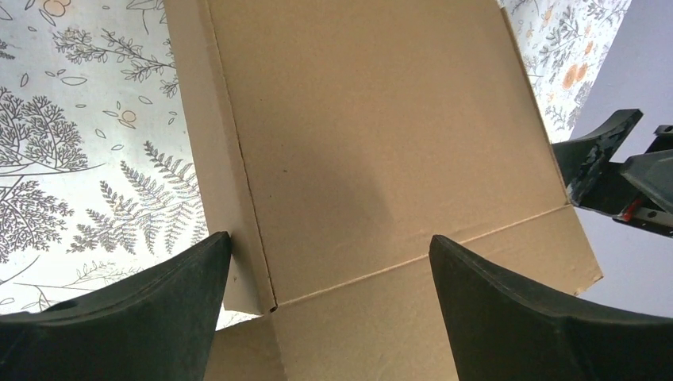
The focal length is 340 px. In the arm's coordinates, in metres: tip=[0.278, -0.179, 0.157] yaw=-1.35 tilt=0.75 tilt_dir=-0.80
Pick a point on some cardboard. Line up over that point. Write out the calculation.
Cardboard: pixel (367, 135)
Spot straight below the gripper: (333, 237)
Offset right in the picture ≈ 0.037 m
Offset up in the picture ≈ 0.033 m
Picture right, in the arm's axes = (cos(yaw), sin(yaw)) = (cos(-1.35), sin(-1.35)) = (0.219, -0.976)
Picture up, in the arm's axes = (-sin(yaw), cos(yaw)) = (0.976, 0.219)
Move = offset right × picture right + offset up × picture up = 0.037 × (0.219, -0.976) + 0.033 × (0.976, 0.219) = (0.040, -0.029) m
New position = tip + move = (0.278, -0.179) + (0.040, -0.029) = (0.318, -0.208) m
Distance to move = √(0.040² + (-0.029)²) = 0.049 m
Lined up to begin with (within 0.02 m)? 0.049 ≥ 0.02, so no
